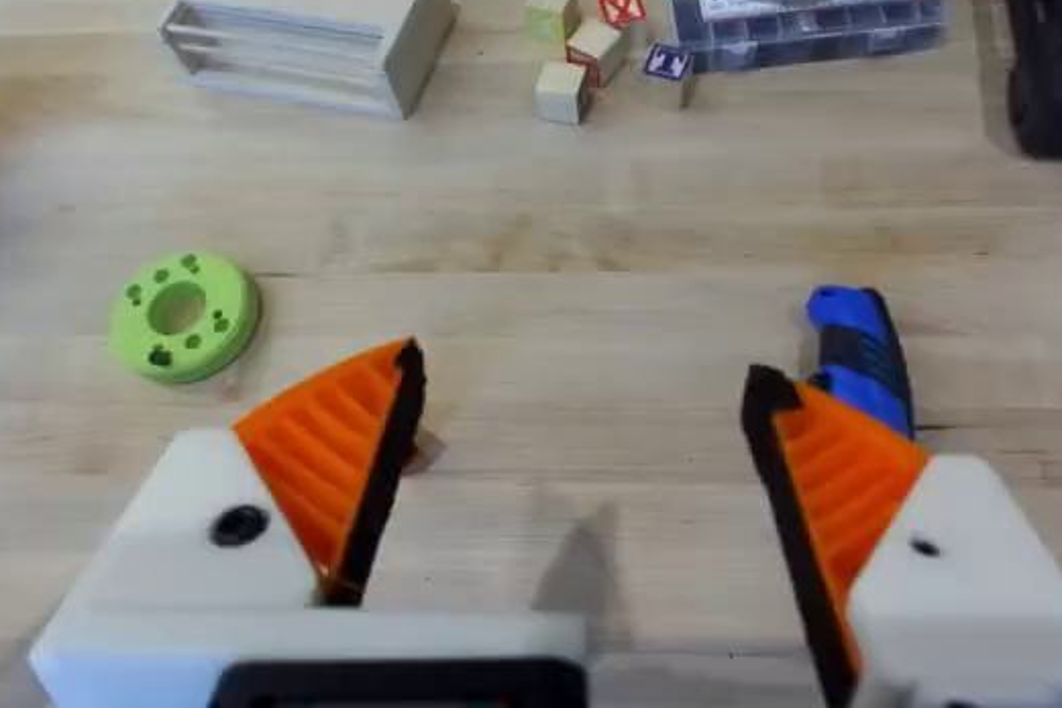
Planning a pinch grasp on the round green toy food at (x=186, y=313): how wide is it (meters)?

0.090

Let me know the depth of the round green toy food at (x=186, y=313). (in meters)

0.486

